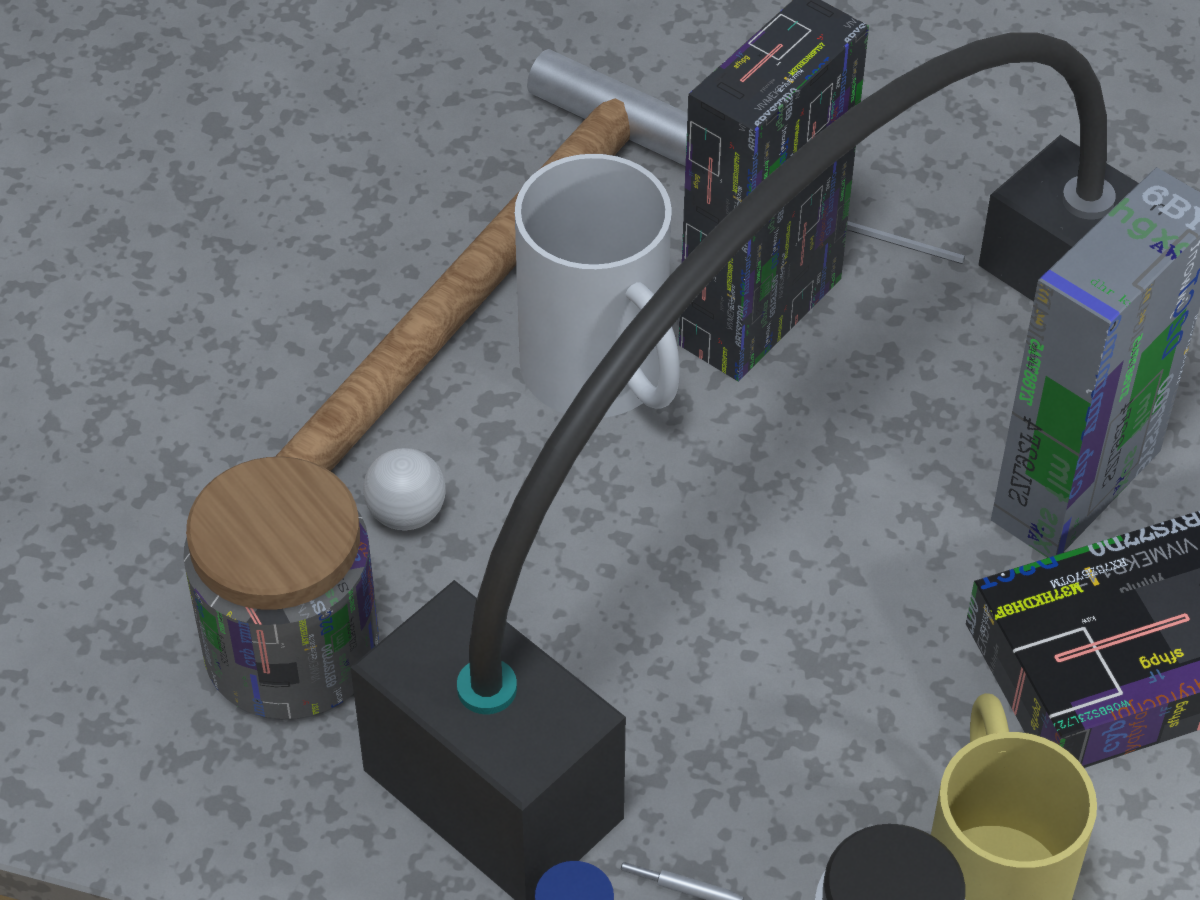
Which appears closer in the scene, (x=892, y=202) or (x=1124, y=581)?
(x=1124, y=581)

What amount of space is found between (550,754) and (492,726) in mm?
28

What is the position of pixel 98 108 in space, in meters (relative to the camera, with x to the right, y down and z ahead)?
(-0.277, -0.189, 1.493)

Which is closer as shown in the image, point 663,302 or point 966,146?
point 663,302

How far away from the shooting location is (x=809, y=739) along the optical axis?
1244 millimetres

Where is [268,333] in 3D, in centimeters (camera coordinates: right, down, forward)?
(-17.1, -6.0, 139.3)

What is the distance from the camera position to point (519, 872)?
1166 mm

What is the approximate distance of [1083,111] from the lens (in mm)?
1331

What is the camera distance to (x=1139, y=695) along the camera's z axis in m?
1.215

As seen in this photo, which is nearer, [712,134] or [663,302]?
[663,302]

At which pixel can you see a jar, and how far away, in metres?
(280, 586), 1.171 metres

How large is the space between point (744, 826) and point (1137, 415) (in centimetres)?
27.3

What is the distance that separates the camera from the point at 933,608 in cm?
128.9

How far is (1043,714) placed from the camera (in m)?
1.215

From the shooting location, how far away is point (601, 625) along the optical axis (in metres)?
1.283

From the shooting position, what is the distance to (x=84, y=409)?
136.2cm

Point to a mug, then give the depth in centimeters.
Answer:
(1014, 811), 120.0 centimeters

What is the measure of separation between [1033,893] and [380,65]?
2.073 ft

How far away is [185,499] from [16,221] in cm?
21.4
